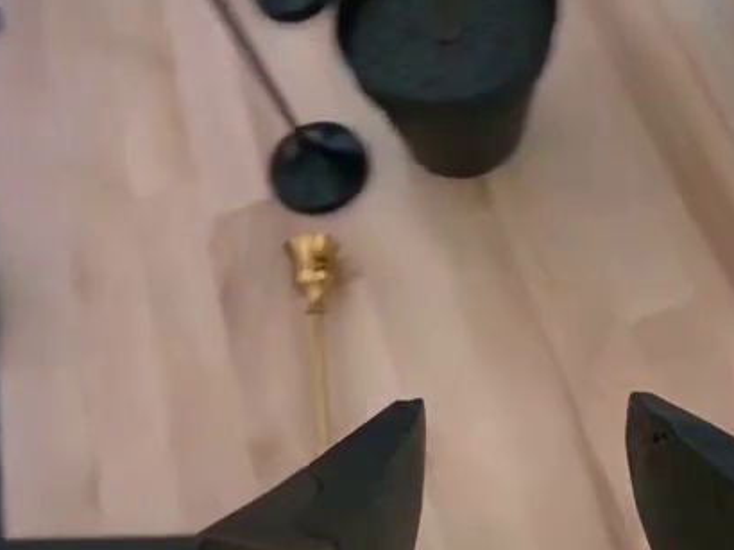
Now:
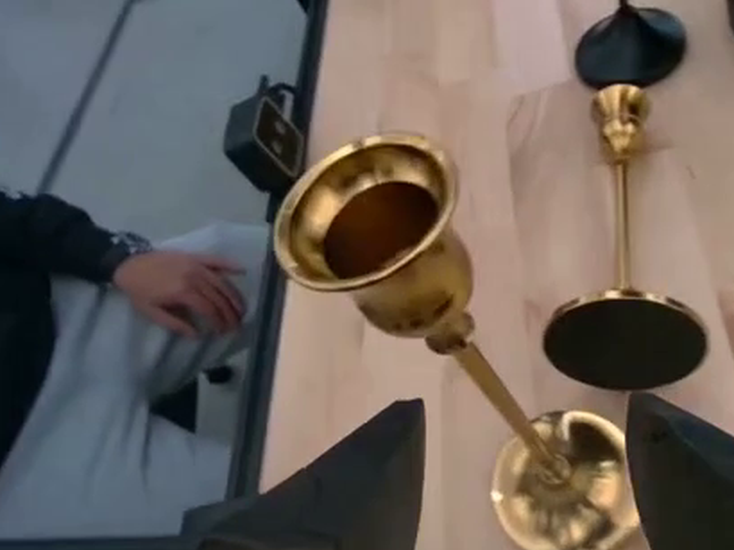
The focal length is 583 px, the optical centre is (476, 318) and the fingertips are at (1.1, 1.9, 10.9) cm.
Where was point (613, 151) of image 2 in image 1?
[308, 301]
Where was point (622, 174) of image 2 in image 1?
[319, 325]
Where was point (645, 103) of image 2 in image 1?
[332, 245]
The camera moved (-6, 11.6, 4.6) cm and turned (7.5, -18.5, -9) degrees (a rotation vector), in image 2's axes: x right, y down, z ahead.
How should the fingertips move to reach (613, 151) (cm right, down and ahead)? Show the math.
Match in image 1: (308, 301)
Lens distortion: small
Without the rotation = (308, 301) rotated by (-7.5, 18.5, 9) degrees = (499, 366)
Disparity in y = 366 − 151 = 215 px
Pixels from centre = 366 − 318 = 48 px
Depth = (focal length × move down − pixels from centre × move ahead) ÷ disparity = (583 × 11.6 − 48 × 4.6) ÷ 215 = (6762.8 − 220.8) ÷ 215 = 6542 ÷ 215 = 30.4 cm
Right of the camera = (x − centre x) × depth ÷ focal length = (613 − 476) × 30.4 ÷ 583 = 7.1 cm
Down from the camera = (y − centre y) × depth ÷ focal length = (151 − 318) × 30.4 ÷ 583 = -8.7 cm
From the fingertips = (right, down, depth) − fingertips = (7.1, -8.7, 30.4) − (1.1, 1.9, 10.9) = (6.0, -10.6, 19.5) cm
Would the fingertips close on that exact spot? no
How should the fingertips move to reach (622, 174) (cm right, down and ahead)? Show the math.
Match in image 1: (319, 325)
Lens distortion: small
Without the rotation = (319, 325) rotated by (-7.5, 18.5, 9) degrees = (505, 391)
Disparity in y = 391 − 174 = 217 px
Pixels from centre = 391 − 318 = 73 px
Depth = (focal length × move down − pixels from centre × move ahead) ÷ disparity = (583 × 11.6 − 73 × 4.6) ÷ 217 = (6762.8 − 335.8) ÷ 217 = 6427 ÷ 217 = 29.6 cm
Right of the camera = (x − centre x) × depth ÷ focal length = (622 − 476) × 29.6 ÷ 583 = 7.4 cm
Down from the camera = (y − centre y) × depth ÷ focal length = (174 − 318) × 29.6 ÷ 583 = -7.3 cm
From the fingertips = (right, down, depth) − fingertips = (7.4, -7.3, 29.6) − (1.1, 1.9, 10.9) = (6.3, -9.2, 18.7) cm
Would the fingertips close on that exact spot? no
